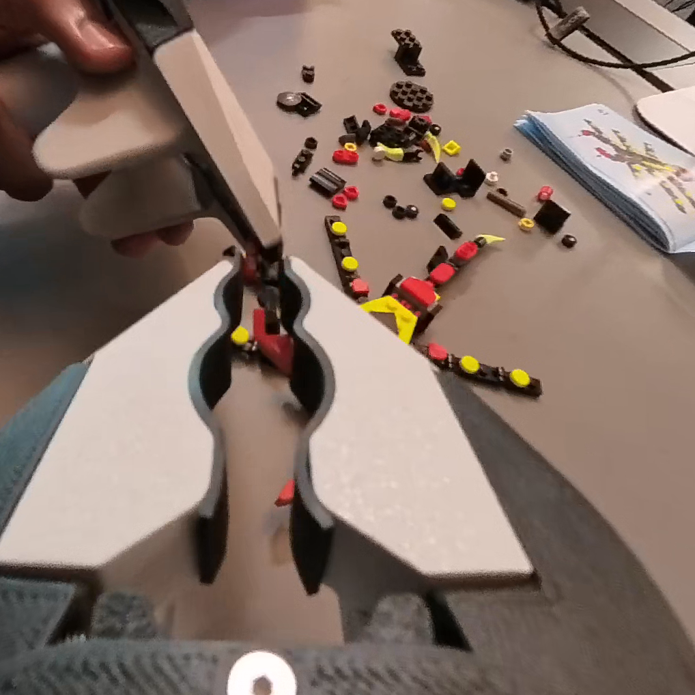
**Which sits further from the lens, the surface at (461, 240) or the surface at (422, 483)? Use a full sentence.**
Comparing how far the surface at (422, 483) and the surface at (461, 240) are from the camera, the farther is the surface at (461, 240).

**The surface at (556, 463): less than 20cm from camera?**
No

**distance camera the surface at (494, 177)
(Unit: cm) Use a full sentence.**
The distance between the lens and the surface at (494, 177) is 35.9cm.

